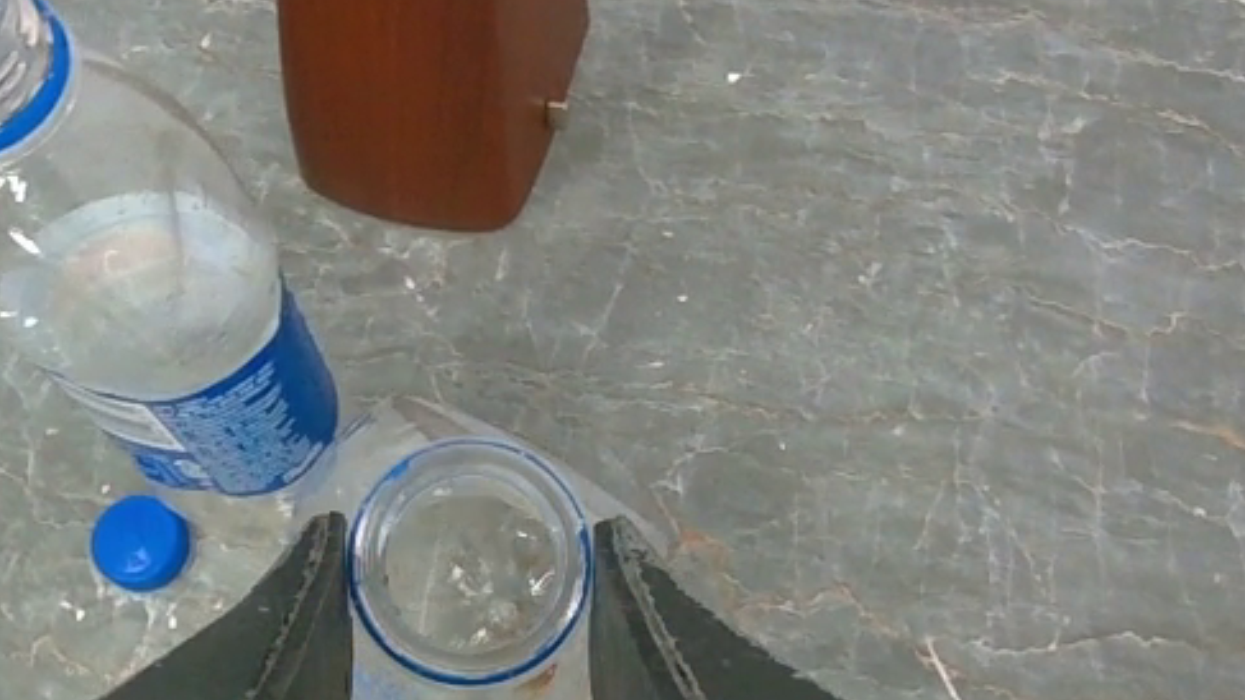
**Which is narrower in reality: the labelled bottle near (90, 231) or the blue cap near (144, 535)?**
The blue cap.

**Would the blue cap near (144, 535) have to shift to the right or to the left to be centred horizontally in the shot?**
Right.

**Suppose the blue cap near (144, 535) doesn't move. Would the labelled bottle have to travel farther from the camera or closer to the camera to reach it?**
Farther.

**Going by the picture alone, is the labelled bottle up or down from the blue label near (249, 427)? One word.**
Up.

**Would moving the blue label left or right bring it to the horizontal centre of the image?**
Right.

